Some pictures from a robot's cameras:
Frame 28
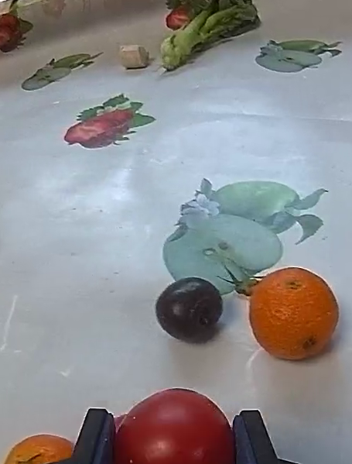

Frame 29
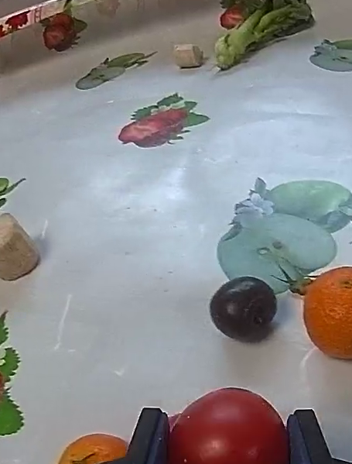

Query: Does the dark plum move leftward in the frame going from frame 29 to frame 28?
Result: yes
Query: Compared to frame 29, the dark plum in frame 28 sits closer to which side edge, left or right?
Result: left
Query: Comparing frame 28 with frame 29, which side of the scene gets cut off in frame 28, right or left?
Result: left
